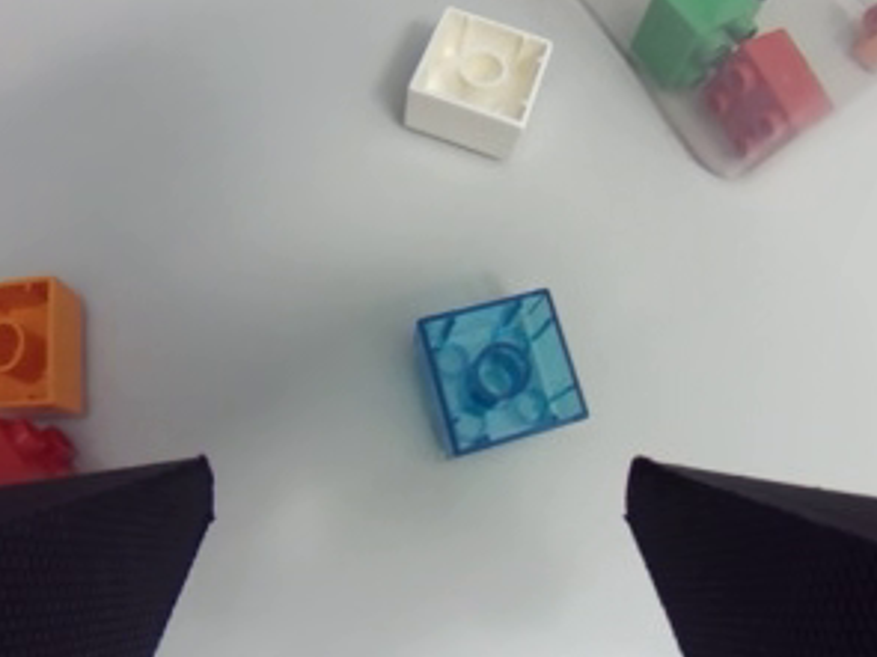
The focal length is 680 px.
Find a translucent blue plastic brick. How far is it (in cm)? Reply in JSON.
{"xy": [497, 361], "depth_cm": 15.1}
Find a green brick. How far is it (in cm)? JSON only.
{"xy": [703, 10], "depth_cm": 15.8}
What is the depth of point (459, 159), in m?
0.19
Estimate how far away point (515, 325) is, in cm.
15.4
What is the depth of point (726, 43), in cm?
15.7
